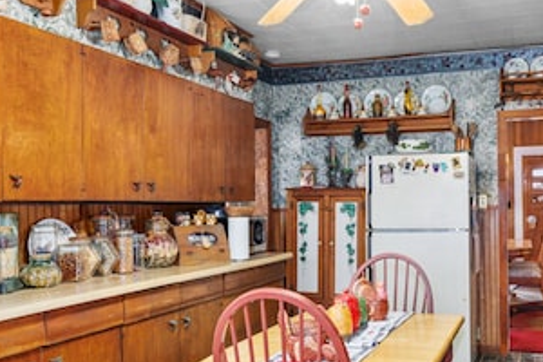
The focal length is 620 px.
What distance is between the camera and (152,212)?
166 inches

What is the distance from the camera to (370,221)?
495cm

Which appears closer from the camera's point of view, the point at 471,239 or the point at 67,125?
the point at 67,125

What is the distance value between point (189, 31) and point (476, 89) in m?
2.63

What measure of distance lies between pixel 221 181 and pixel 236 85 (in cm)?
84

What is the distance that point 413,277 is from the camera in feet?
15.2

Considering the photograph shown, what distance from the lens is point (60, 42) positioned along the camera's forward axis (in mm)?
3096

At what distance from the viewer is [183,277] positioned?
3.46 m

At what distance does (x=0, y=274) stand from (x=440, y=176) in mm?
3163

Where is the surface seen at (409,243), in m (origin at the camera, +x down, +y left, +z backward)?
(0.50, -1.11, -4.79)

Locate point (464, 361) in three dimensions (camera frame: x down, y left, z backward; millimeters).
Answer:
(1389, -1486, -4542)

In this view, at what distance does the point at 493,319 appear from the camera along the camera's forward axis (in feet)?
16.8

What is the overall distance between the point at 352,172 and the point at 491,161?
1.25m

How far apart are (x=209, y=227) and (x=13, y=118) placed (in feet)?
5.56

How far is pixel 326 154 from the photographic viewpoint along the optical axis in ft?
18.9

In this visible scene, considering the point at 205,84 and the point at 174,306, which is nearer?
the point at 174,306

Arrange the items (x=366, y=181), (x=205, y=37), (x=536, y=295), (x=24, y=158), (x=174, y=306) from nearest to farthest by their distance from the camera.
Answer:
(x=24, y=158)
(x=174, y=306)
(x=205, y=37)
(x=366, y=181)
(x=536, y=295)

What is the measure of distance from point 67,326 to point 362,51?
3.57 meters

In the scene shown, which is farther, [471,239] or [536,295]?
[536,295]

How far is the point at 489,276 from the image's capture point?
5.16 meters

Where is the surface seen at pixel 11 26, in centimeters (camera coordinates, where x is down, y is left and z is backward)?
(-66, 109, -284)

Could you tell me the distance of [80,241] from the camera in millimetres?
3333

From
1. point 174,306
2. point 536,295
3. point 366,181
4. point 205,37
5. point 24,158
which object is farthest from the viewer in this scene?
point 536,295
